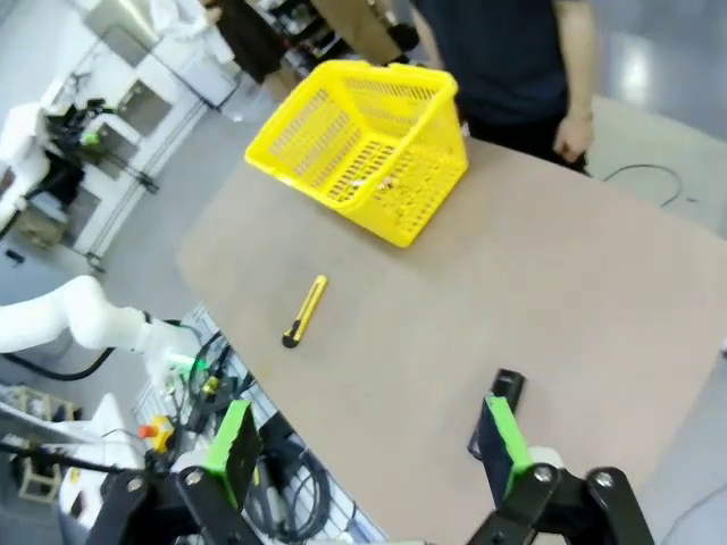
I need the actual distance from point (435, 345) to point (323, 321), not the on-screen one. I get 22 cm.
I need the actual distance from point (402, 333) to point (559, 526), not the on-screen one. I get 54 cm.
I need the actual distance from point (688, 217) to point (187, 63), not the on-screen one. I get 399 cm.
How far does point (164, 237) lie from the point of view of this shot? 319 cm, roughly.
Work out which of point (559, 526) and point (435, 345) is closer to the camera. Point (559, 526).
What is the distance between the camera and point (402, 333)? It's roughly 62 cm from the lens.
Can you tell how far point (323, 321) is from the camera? Close to 72 cm.
